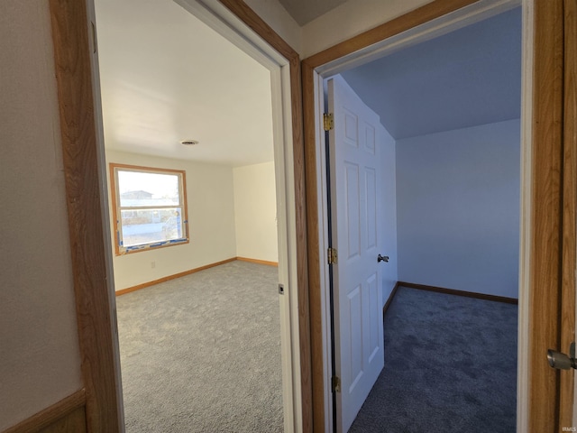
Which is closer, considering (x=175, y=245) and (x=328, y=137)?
(x=328, y=137)

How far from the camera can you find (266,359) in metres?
2.01

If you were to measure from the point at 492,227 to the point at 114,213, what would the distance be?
5.36 metres

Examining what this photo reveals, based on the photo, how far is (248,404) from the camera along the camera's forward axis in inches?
61.7

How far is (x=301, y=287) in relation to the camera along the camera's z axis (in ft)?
3.90

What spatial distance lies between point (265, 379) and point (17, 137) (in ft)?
6.55

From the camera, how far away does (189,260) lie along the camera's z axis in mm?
4590

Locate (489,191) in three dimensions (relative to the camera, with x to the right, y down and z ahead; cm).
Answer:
(261, -32, 296)

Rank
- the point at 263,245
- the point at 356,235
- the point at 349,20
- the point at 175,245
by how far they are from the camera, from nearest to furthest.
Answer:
1. the point at 349,20
2. the point at 356,235
3. the point at 175,245
4. the point at 263,245

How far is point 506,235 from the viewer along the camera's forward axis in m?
2.88

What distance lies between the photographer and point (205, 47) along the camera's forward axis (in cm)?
131

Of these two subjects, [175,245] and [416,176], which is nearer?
[416,176]

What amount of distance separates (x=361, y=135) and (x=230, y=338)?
226cm

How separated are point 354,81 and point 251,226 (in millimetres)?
4138

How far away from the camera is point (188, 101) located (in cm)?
196

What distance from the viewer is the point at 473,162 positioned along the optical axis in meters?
3.03

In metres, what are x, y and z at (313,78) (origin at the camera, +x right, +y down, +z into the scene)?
(0.13, -0.70, 1.15)

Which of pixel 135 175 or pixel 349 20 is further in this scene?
pixel 135 175

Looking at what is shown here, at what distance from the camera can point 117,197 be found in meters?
3.58

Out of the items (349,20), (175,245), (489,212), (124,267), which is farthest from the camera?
(175,245)

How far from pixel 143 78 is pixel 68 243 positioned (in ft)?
5.22

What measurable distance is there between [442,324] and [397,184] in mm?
1985

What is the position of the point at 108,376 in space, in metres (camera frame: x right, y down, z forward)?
(-0.43, 0.38, 0.54)
